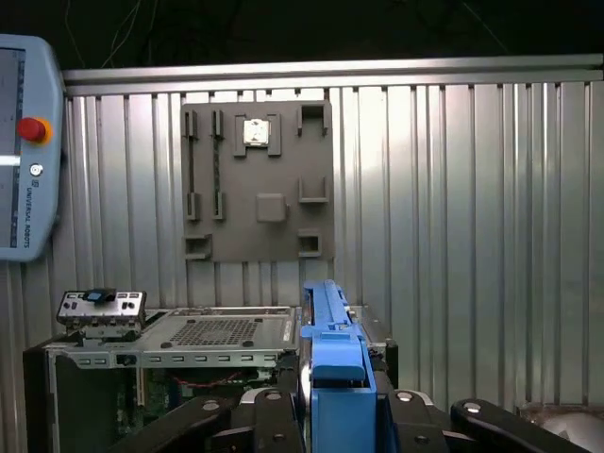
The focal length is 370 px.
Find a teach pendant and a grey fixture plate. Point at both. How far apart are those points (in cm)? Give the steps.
Teach pendant: pixel (24, 142), depth ~ 47.8 cm
Grey fixture plate: pixel (257, 179), depth ~ 50.8 cm
Gap in the image plane ~ 30.2 cm
Depth gap = 50.8 - 47.8 = 3.0 cm
Straight-line distance = sqrt(gap in the image plane**2 + depth gap**2) = sqrt(30.2**2 + 3.0**2) = 30.3 cm
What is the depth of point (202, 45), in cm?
132.6
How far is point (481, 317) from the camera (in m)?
0.518
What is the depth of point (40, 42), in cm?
47.3
